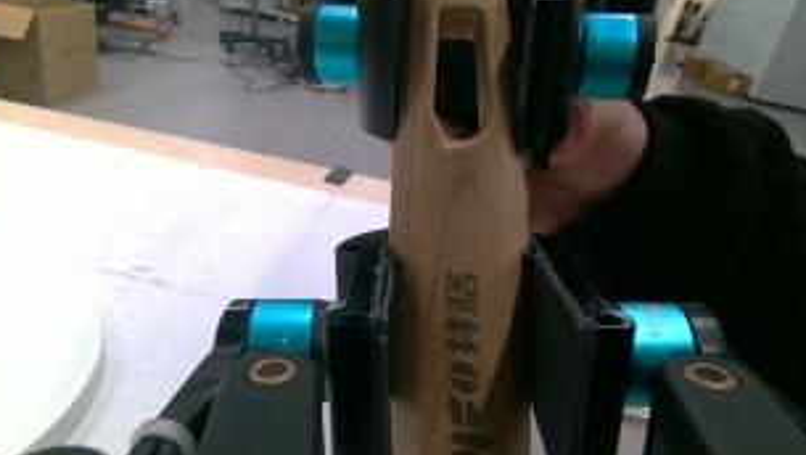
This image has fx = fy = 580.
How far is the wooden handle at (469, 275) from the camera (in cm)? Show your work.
Real size ≈ 1.8 cm
Opposite edges: (397, 275), (519, 275)
Size in the image = 519 - 397 = 122 px
Depth = focal length × real size / size in the image = 580 × 1.8 / 122 = 8.6 cm
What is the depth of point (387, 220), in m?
0.509
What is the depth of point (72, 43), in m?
2.356
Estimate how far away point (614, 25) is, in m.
0.115
